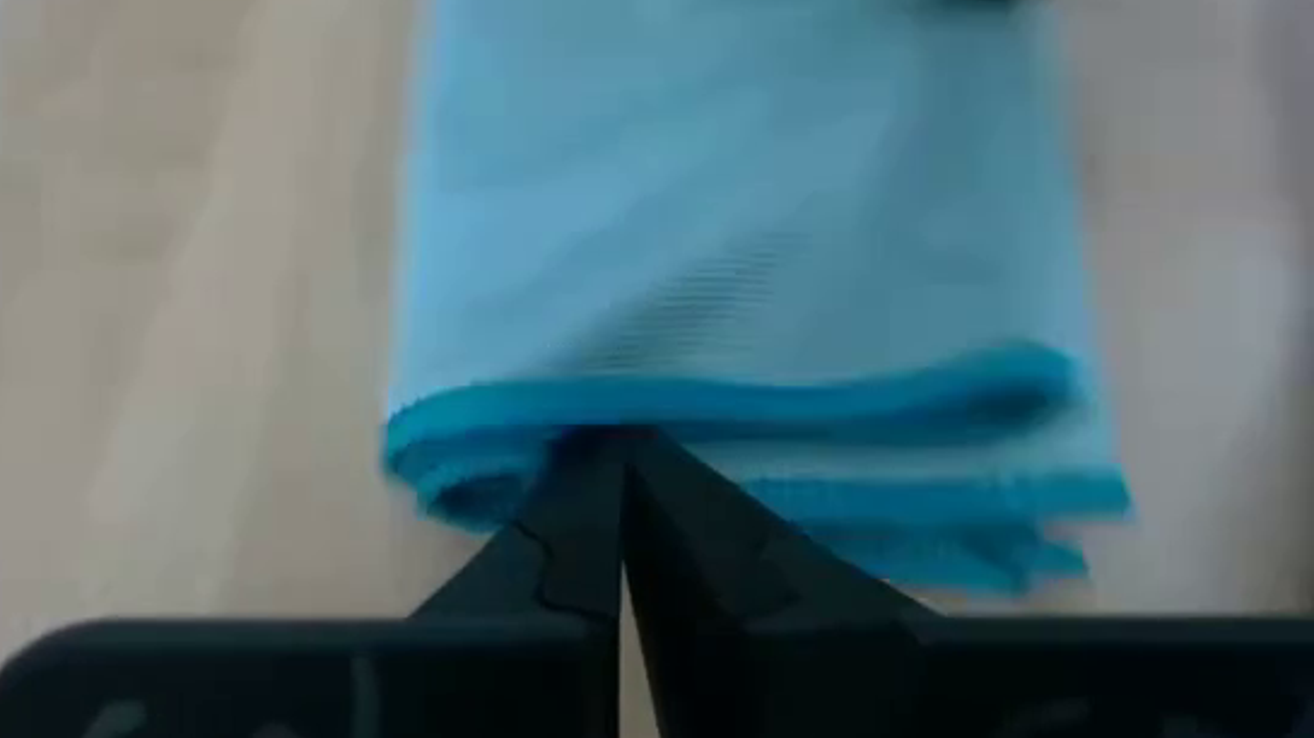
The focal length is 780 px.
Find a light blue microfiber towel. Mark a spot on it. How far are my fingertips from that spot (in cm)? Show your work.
Where the fingertips would meet: at (621, 461), depth ≈ 11.0 cm
Light blue microfiber towel: at (743, 213), depth ≈ 12.5 cm
Ahead = object depth - fingertip depth = 12.5 - 11.0 = 1.5 cm
Right of the fingertips ≈ 2.1 cm
Down from the fingertips ≈ -3.7 cm
Straight-line distance = sqrt(ahead^2 + right^2 + down^2) = sqrt(1.5^2 + 2.1^2 + (-3.7)^2) = 4.5 cm
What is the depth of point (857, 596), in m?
0.060
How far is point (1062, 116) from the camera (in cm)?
13.8
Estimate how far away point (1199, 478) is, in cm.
11.9
